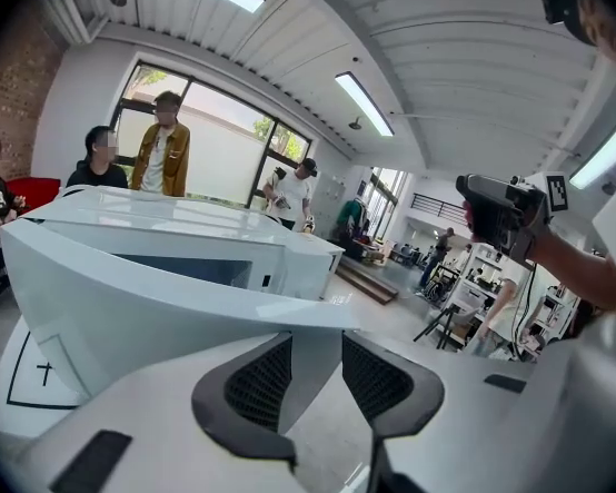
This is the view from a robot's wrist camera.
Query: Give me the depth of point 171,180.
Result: The camera is 46.2 in from point 171,180.
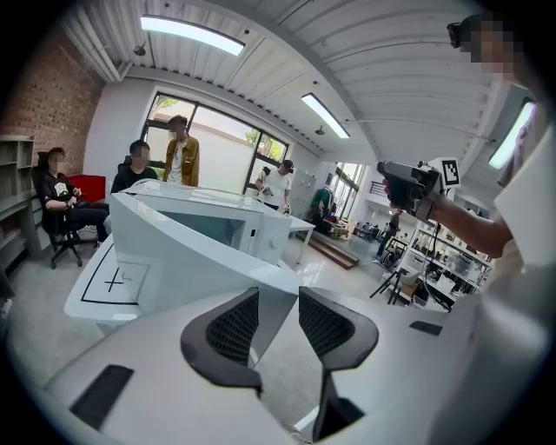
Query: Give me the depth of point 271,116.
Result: The camera is 105.5 in from point 271,116.
